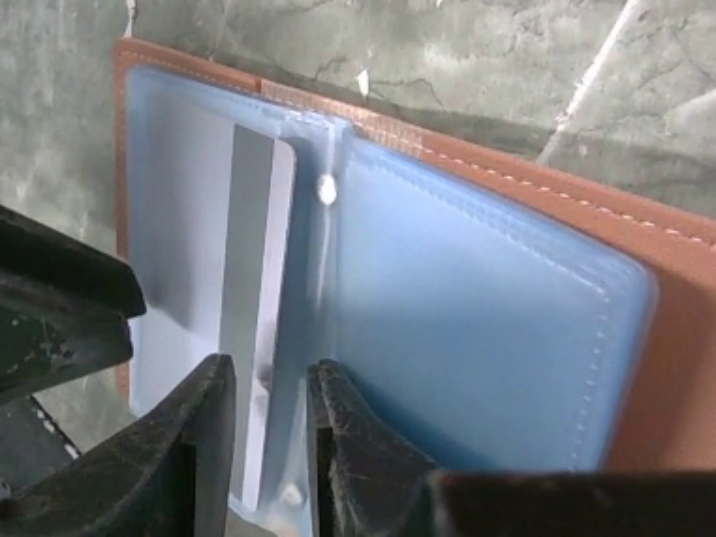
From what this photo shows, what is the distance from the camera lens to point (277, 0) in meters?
0.14

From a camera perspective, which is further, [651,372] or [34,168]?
[34,168]

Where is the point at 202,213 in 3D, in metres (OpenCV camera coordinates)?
(-0.034, -0.012, 0.160)

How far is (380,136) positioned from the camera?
5.10 inches

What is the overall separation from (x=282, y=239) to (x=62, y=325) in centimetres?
5.8

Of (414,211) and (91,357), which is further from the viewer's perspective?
(91,357)

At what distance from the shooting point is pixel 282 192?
138 millimetres

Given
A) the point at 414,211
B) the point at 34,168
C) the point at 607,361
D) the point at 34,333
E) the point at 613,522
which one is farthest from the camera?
the point at 34,168

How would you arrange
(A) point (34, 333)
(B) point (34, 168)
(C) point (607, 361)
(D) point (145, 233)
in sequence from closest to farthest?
1. (C) point (607, 361)
2. (A) point (34, 333)
3. (D) point (145, 233)
4. (B) point (34, 168)

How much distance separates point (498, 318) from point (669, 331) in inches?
0.93

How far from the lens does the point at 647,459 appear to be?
103 mm

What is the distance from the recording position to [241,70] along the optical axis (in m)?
0.15

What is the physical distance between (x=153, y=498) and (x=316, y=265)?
7.1cm

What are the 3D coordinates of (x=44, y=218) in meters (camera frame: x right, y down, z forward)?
(-0.110, -0.018, 0.252)

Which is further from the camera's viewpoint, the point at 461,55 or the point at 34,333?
the point at 34,333

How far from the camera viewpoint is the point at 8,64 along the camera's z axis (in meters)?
0.25

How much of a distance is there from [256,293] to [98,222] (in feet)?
0.31

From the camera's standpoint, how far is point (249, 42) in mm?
152

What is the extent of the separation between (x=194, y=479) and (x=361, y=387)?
52 millimetres

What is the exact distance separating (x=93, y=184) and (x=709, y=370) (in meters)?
0.18

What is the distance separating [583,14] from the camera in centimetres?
10.1

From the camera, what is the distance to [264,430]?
159 mm

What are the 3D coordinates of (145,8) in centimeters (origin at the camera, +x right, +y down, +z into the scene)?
(-5.2, -6.3, 17.7)
